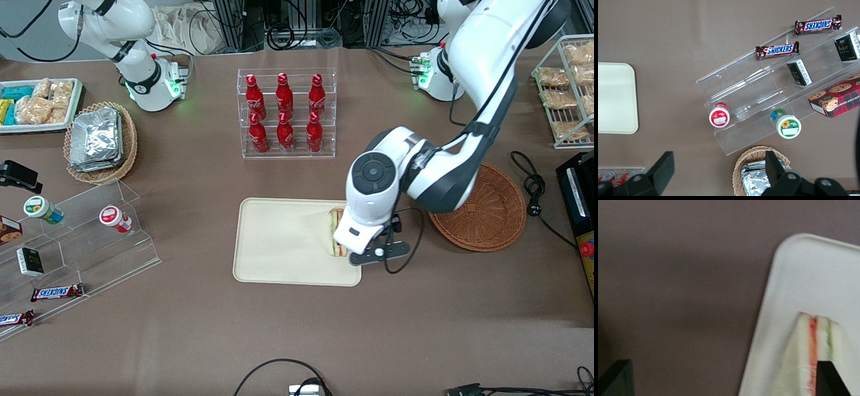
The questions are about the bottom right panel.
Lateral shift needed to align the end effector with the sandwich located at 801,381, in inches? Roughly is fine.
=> 3 inches to the right to line up with the sandwich located at 801,381.
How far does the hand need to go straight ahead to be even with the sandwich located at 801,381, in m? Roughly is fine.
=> It's 0.16 meters.
